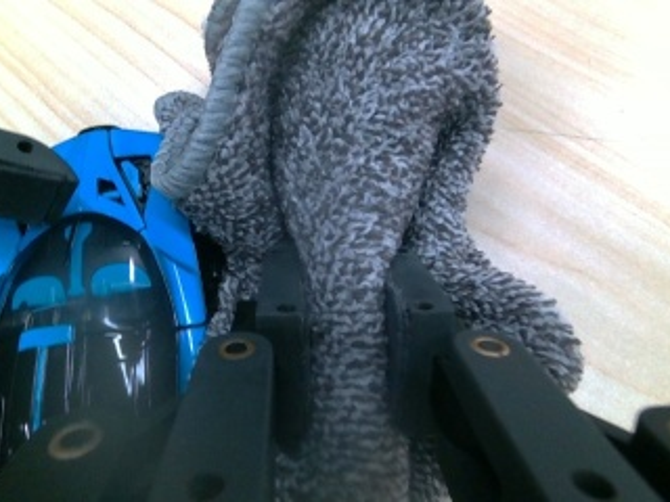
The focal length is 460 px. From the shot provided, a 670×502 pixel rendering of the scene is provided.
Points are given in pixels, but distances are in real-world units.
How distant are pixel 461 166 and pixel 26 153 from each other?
3.55 inches

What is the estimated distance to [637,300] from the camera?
0.12 m

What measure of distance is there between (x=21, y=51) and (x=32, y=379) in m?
0.13

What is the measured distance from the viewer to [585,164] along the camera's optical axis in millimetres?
135

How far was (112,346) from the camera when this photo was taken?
0.290 feet

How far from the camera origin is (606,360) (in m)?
0.12

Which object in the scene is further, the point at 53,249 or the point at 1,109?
the point at 1,109

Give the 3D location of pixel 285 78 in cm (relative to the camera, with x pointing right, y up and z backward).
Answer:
(-0.9, 3.0, -7.9)

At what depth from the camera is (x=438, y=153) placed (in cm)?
9.1

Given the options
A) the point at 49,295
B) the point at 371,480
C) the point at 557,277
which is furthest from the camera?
the point at 557,277

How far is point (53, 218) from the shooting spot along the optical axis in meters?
0.10

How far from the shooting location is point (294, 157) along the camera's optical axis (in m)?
0.08

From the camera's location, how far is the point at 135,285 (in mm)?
99

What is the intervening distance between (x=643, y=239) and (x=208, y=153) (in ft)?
0.38

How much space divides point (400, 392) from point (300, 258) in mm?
28

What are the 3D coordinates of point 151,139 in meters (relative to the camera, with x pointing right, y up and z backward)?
(-0.047, 0.029, -0.113)

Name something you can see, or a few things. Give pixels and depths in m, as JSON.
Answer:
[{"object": "grey cloth", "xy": [356, 210], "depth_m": 0.074}]

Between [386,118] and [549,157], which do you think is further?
[549,157]
